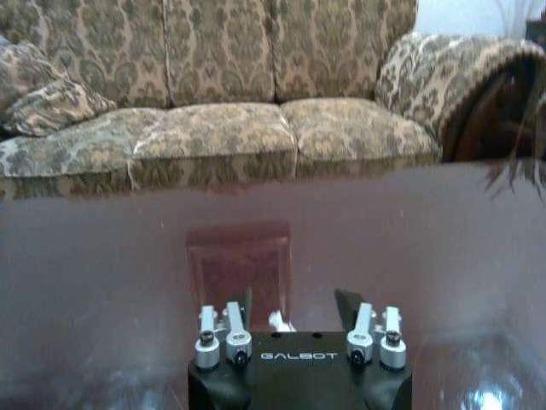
**I'm wondering how far the spot at pixel [479, 73] is from the spot at pixel [236, 37].
A: 2.16 meters B: 1.04 meters C: 0.50 meters**
B

**How far is the spot at pixel [320, 94] from where the picture was taken?
A: 10.90 meters B: 5.57 meters C: 2.85 meters D: 1.45 meters**
D

**Guess how far the spot at pixel [167, 98] is from the lens.
A: 4.06 meters B: 2.39 meters C: 1.41 meters D: 0.83 meters**
C

**I need to know which of the spot at pixel [379, 77] and the spot at pixel [479, 73] is farther from the camera.
A: the spot at pixel [479, 73] B: the spot at pixel [379, 77]**
B

**Which has the larger distance to the camera, the spot at pixel [164, 317] or the spot at pixel [236, 37]?
A: the spot at pixel [236, 37] B: the spot at pixel [164, 317]**
A

**In this picture, how far from the camera is the spot at pixel [384, 65]?
A: 0.89 meters B: 2.36 meters C: 3.85 meters D: 1.45 meters**
D

